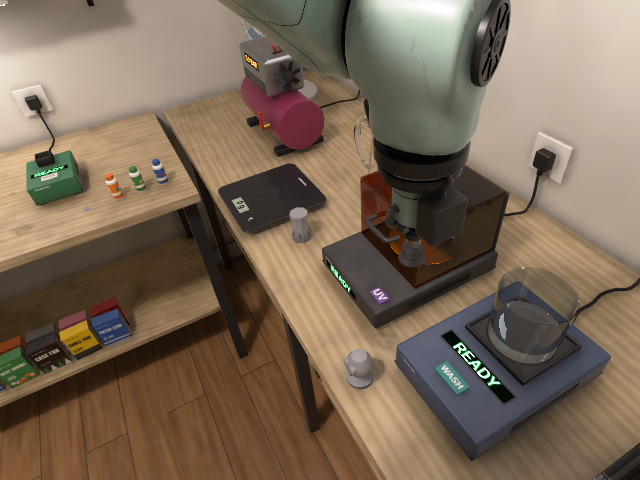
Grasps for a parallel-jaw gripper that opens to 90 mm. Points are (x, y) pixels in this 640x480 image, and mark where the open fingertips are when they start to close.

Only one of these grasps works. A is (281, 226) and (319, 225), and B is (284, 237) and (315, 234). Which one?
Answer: A

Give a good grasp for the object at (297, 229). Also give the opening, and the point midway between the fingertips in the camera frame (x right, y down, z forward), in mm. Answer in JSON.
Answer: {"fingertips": [[287, 225], [313, 222]], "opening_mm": 59, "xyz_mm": [-42, -35, 944]}

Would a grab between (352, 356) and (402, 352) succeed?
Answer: No

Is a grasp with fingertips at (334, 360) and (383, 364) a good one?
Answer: Yes

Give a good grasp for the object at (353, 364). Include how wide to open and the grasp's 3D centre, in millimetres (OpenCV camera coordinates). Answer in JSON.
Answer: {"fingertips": [[332, 369], [383, 364]], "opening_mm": 80, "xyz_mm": [60, 199, 677]}

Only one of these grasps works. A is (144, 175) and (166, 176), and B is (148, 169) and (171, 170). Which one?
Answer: B

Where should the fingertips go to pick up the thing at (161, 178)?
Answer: [[148, 172], [170, 170]]

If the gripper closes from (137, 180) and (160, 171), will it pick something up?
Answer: No

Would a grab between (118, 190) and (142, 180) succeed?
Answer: No

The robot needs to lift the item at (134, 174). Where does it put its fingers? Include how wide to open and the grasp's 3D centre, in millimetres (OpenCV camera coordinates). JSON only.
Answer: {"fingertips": [[126, 178], [147, 177]], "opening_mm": 56, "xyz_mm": [-480, -163, 1134]}

